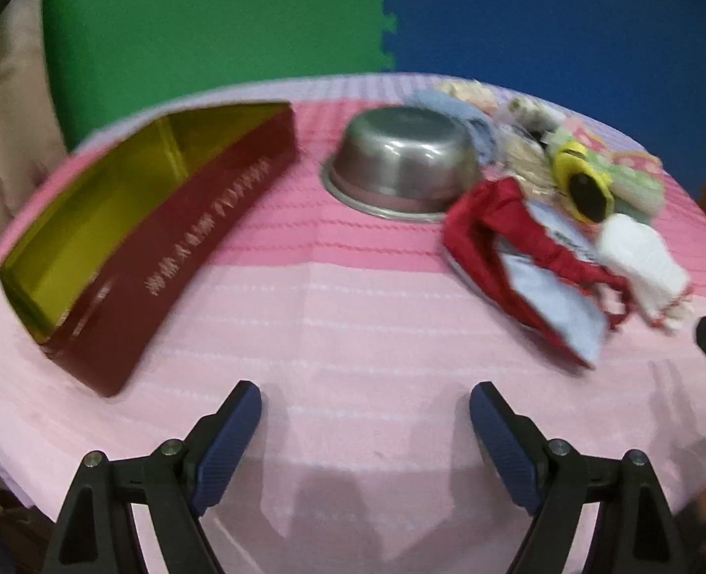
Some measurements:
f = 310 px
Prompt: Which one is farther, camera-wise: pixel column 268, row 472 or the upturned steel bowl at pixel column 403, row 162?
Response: the upturned steel bowl at pixel column 403, row 162

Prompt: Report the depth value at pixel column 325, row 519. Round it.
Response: roughly 4 inches

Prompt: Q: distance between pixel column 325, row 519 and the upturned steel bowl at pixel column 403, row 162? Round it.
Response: roughly 8 inches

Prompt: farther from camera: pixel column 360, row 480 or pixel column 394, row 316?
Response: pixel column 394, row 316

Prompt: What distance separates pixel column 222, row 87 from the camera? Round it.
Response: roughly 17 inches

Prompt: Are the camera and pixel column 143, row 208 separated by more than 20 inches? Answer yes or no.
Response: no

